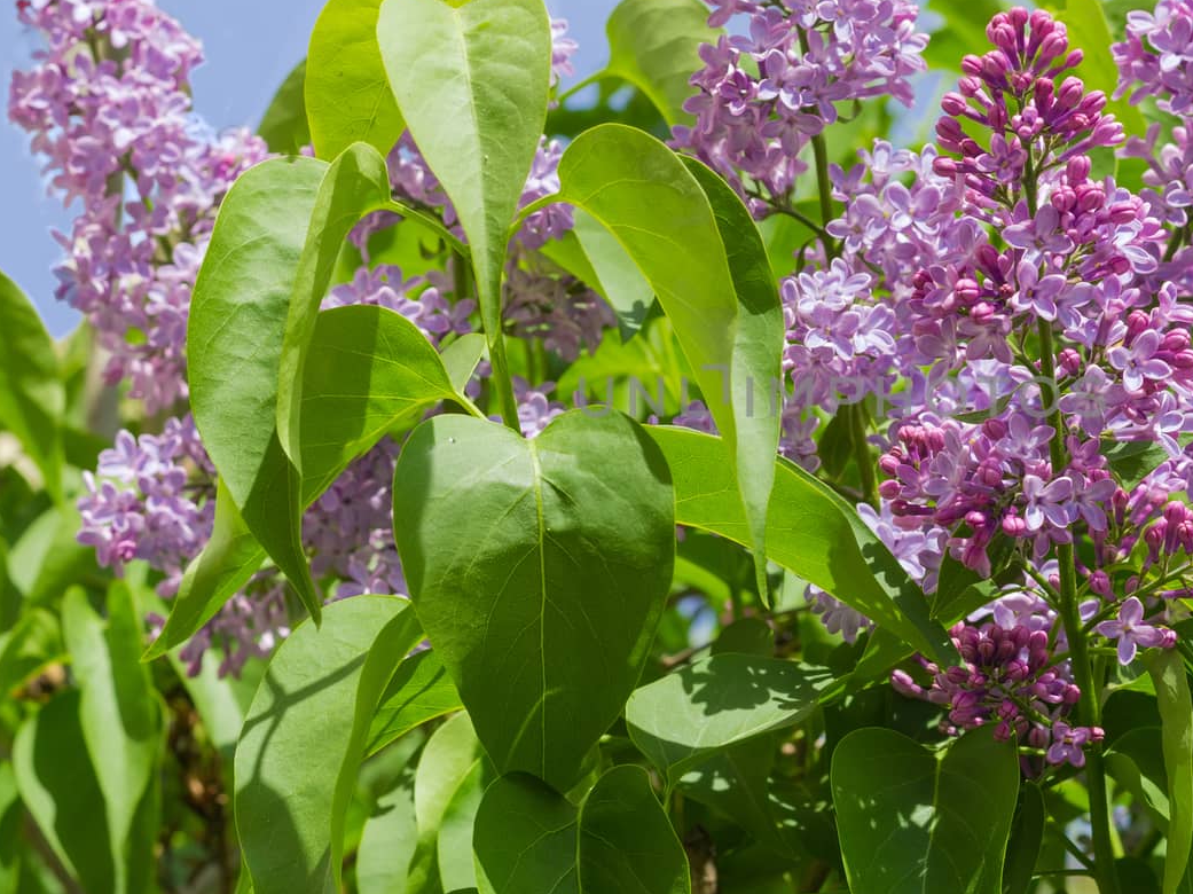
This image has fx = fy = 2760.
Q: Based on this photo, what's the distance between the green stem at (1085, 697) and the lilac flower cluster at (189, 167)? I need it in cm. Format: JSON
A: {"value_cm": 30.2}
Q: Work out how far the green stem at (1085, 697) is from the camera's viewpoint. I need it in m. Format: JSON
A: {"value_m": 0.574}
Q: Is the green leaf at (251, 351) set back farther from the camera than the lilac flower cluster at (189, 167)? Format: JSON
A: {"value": false}
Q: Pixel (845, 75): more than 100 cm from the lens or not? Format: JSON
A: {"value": false}
